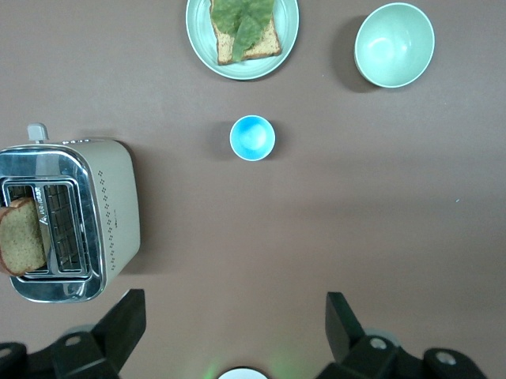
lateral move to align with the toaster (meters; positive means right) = -0.24
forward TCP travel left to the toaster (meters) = 0.28
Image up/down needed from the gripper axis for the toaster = up
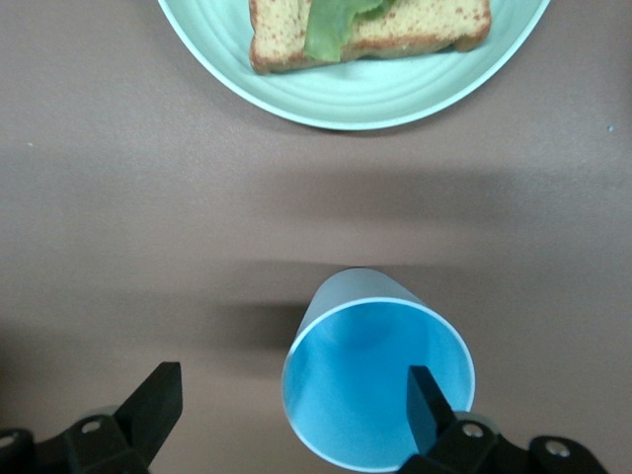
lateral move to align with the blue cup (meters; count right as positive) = +0.04
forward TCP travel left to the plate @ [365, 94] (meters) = 0.05
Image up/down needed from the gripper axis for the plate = up
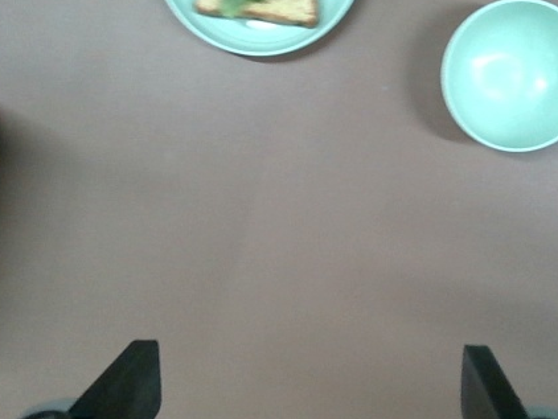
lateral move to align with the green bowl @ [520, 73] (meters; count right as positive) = +0.18
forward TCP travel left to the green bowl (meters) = 0.35
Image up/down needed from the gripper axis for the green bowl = up
